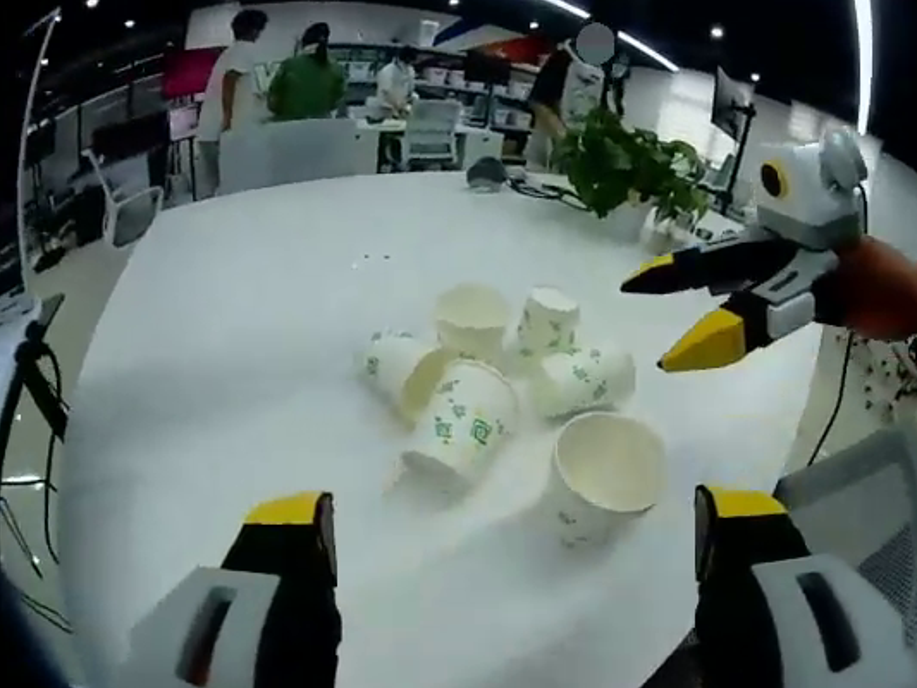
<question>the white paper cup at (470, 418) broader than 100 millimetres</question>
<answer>Nope</answer>
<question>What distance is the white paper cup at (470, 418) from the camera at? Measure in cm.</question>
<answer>Depth: 25.4 centimetres.</answer>
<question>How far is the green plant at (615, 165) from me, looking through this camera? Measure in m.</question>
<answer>Roughly 0.709 metres from the viewpoint.</answer>
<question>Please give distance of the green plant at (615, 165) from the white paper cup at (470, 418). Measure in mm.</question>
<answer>My estimate is 662 millimetres.</answer>
